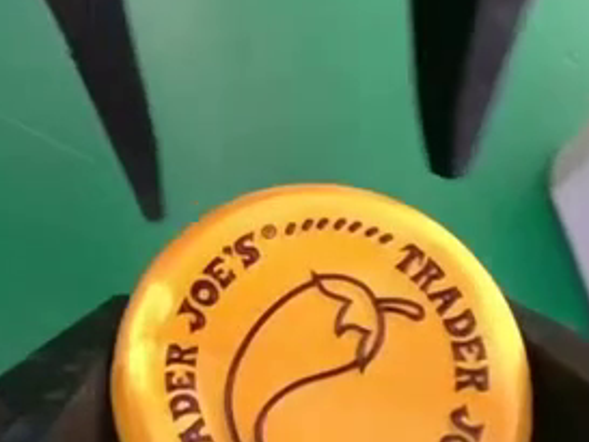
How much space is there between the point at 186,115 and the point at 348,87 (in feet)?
0.187

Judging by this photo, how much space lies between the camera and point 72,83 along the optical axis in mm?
210

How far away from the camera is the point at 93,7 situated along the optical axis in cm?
10.9

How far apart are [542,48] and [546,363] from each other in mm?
213

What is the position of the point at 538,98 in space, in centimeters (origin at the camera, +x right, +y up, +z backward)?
(8.6, 4.4, -25.8)

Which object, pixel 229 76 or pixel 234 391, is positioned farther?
pixel 229 76

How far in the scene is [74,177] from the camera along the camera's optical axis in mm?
196

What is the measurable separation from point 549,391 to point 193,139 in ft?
0.493

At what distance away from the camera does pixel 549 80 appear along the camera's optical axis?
0.264 metres

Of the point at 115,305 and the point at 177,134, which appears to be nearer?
the point at 115,305

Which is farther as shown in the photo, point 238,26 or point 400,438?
point 238,26

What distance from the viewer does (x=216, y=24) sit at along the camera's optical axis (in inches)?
9.25

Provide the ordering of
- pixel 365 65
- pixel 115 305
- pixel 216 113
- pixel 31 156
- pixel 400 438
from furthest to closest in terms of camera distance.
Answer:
pixel 365 65, pixel 216 113, pixel 31 156, pixel 115 305, pixel 400 438

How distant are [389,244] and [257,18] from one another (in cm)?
17.1

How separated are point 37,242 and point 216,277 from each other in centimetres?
11.7

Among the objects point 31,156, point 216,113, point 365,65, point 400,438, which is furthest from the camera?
point 365,65

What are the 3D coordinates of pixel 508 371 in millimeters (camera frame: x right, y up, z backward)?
(24, -17, -82)

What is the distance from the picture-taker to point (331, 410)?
0.080m

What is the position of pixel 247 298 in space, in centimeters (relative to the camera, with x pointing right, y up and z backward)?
(-0.6, -0.9, -8.4)

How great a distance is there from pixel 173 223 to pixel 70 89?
5.4cm

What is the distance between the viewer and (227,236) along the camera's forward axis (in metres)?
0.087

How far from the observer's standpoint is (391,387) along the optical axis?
0.267 feet

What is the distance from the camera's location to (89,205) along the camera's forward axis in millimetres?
194
